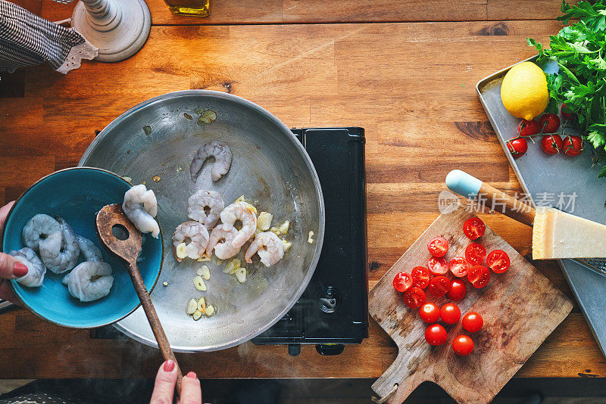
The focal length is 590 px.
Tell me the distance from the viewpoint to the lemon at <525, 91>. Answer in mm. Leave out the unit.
766
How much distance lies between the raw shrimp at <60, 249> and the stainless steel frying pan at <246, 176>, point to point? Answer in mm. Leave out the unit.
238
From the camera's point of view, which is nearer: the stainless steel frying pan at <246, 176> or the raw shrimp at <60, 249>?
raw shrimp
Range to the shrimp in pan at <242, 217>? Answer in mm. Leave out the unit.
718
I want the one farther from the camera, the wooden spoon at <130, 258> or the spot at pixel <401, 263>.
spot at pixel <401, 263>
